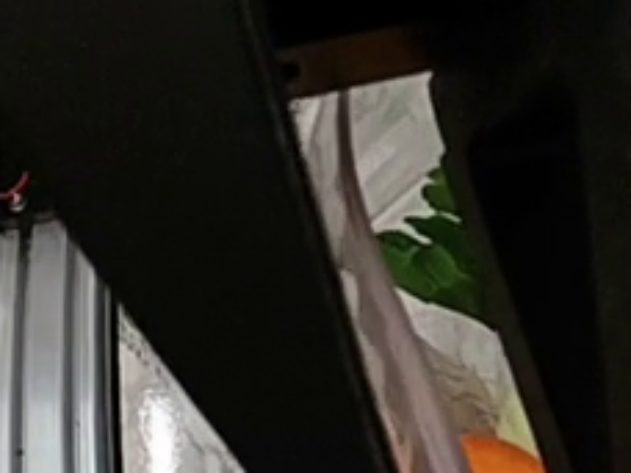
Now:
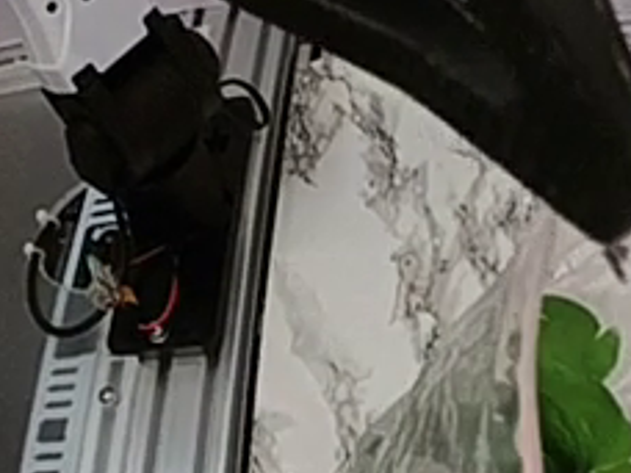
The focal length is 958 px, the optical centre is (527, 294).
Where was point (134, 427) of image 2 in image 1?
[0, 299]
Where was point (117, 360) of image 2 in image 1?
out of view
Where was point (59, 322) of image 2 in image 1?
out of view
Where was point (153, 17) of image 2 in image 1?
out of view
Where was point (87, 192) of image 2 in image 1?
out of view
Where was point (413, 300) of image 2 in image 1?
hidden
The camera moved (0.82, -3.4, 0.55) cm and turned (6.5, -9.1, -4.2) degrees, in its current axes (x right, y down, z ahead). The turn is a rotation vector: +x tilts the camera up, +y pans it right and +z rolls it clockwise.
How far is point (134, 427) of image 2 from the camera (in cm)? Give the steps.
Same point in image 1: (0, 299)
Lens distortion: too large to triangulate
Depth by eye ≈ 48.9 cm
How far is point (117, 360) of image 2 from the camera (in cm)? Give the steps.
Same point in image 1: out of view, so can't triangulate
Depth by eye ≈ 51.3 cm
